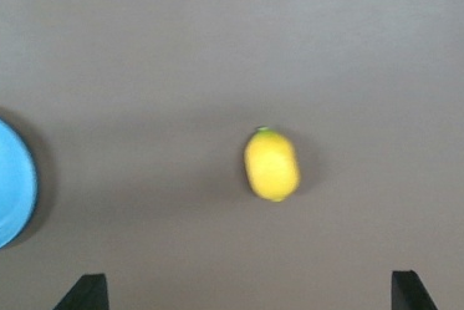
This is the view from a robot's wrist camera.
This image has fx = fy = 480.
range to the lemon at (x=270, y=157) from gripper tips - 41.1 cm
